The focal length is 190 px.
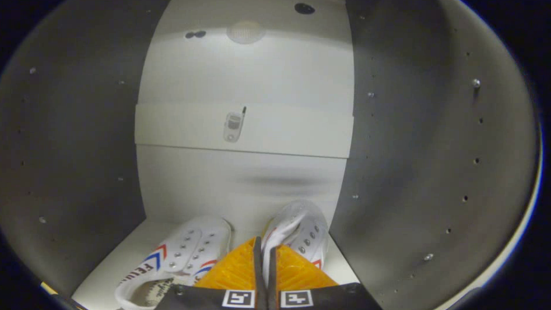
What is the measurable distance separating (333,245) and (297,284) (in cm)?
23.3

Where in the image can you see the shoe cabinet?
[65,137]

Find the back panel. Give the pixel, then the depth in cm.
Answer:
[245,73], 24.7 cm

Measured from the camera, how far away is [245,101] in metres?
0.254

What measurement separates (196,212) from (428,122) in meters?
0.339

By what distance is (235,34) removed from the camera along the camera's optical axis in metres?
0.232

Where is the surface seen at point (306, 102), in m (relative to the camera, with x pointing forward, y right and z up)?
(0.263, 0.046, 0.087)

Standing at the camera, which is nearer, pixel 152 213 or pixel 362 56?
pixel 362 56

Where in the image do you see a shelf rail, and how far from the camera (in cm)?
(242, 130), 26.1 cm

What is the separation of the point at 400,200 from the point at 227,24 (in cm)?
35.3

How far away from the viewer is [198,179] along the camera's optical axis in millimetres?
271

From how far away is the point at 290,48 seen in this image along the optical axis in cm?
24.5

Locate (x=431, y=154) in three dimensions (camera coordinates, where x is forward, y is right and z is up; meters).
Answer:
(0.119, 0.129, 0.002)

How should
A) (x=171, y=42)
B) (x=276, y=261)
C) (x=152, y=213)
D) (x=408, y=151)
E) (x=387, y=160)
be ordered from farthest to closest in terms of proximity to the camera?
(x=152, y=213) → (x=171, y=42) → (x=387, y=160) → (x=408, y=151) → (x=276, y=261)

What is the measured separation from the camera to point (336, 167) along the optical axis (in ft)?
0.942

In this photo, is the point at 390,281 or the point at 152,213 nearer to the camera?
the point at 390,281

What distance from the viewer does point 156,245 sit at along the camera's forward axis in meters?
0.213

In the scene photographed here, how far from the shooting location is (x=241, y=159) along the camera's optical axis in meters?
0.270

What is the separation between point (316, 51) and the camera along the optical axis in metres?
0.249

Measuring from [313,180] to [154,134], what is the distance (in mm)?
259
